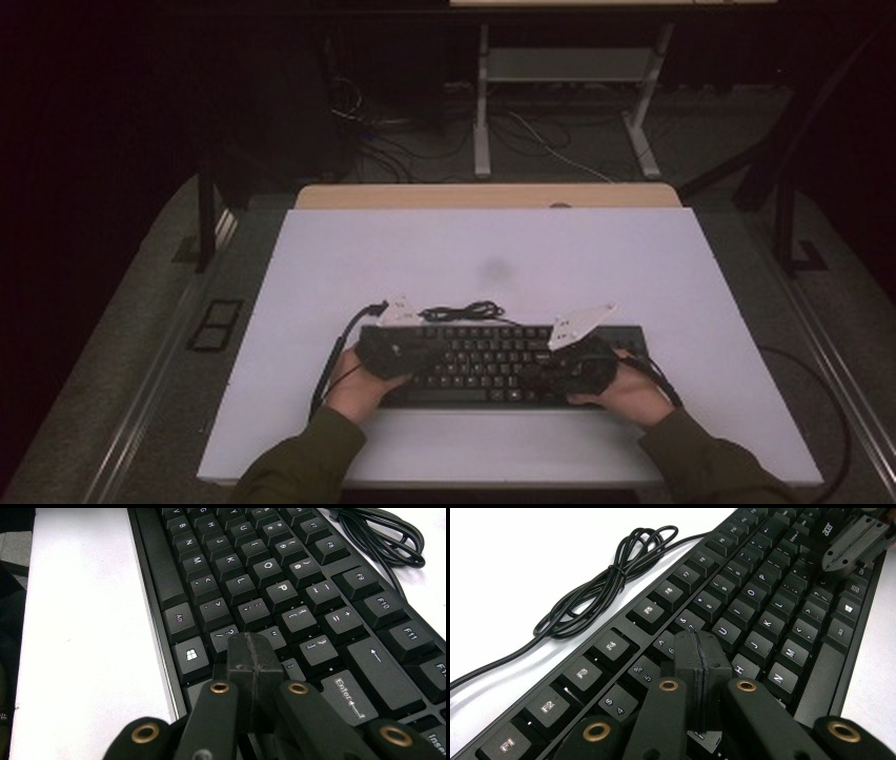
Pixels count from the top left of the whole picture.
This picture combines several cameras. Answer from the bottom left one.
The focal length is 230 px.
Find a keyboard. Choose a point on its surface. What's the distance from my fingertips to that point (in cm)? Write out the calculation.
Where the fingertips would meet: at (241, 647), depth ≈ 11.2 cm
Keyboard: at (274, 587), depth ≈ 12.8 cm
Forward = object depth - fingertip depth = 12.8 - 11.2 = 1.6 cm
Right of the fingertips ≈ 2.0 cm
Down from the fingertips ≈ -3.3 cm
Total distance = sqrt(forward^2 + right^2 + down^2) = sqrt(1.6^2 + 2.0^2 + (-3.3)^2) = 4.2 cm
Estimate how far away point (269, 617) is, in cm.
12.1
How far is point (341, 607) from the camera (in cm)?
12.0
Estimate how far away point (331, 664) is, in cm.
10.6
